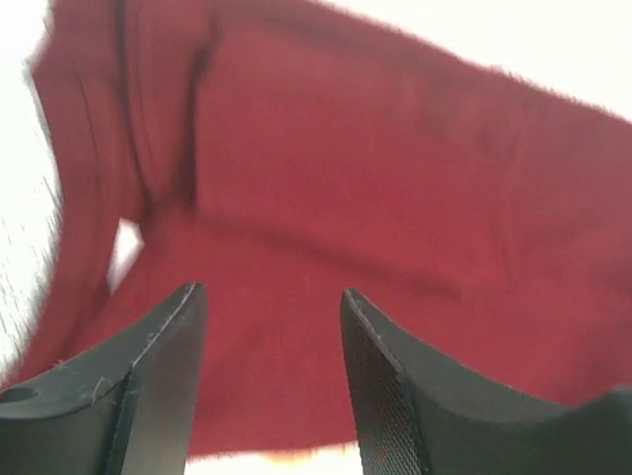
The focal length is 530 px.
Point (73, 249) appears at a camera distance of 209mm.
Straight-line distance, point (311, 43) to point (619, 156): 229mm.
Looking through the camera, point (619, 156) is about 345mm away.
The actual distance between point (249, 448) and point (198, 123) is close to 183mm.
